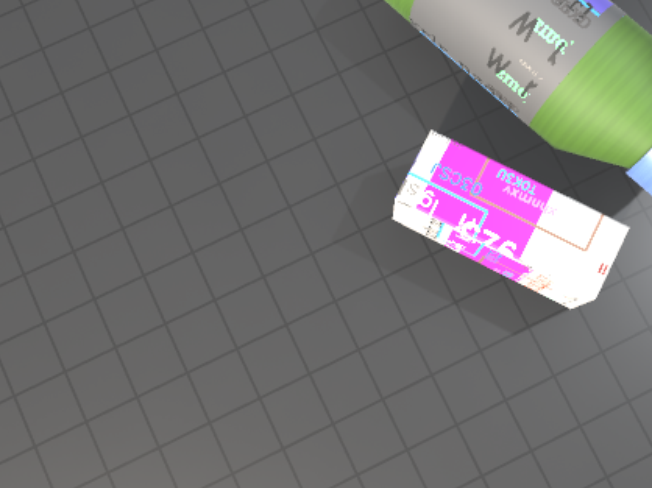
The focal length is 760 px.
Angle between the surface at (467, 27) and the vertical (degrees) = 34°
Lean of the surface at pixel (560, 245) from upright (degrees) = 90°
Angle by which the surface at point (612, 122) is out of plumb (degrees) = 43°
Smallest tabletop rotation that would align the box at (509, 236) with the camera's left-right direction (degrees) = 28°
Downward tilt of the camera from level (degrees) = 78°
